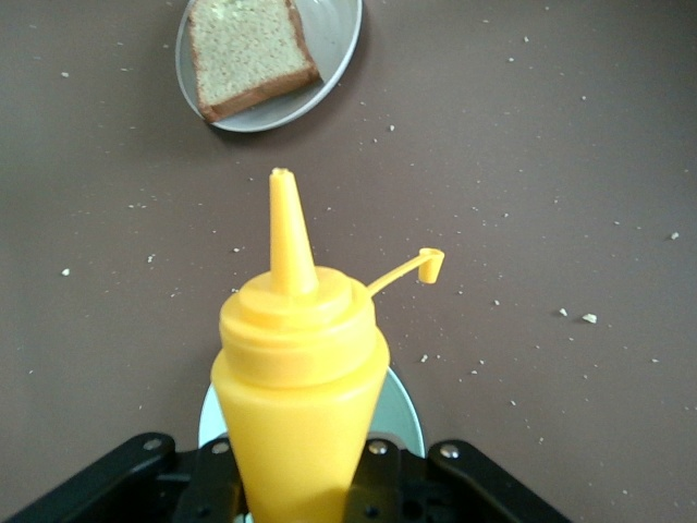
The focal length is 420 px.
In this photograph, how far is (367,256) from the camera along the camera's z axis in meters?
0.360

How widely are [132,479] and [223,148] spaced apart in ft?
1.241

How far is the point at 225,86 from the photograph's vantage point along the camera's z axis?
0.384 m

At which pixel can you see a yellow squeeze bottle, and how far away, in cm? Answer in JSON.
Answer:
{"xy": [296, 371], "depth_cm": 9.3}

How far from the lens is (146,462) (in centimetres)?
10.0

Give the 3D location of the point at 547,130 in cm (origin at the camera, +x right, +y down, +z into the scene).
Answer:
(15.0, -10.2, 32.1)

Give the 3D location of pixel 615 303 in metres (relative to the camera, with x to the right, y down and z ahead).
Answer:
(0.185, 0.028, 0.292)

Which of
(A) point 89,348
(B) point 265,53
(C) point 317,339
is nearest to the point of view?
(C) point 317,339

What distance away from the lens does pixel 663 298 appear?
283 mm

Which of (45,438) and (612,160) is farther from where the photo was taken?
(45,438)

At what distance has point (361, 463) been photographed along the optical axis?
10.7 centimetres

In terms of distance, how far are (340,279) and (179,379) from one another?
0.370 metres

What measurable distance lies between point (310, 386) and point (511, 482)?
2.06 inches

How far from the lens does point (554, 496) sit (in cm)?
29.2

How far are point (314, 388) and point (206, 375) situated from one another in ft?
1.130

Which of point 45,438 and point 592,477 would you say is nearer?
point 592,477

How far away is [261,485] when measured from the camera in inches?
3.65

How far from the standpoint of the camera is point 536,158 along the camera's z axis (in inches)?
12.64
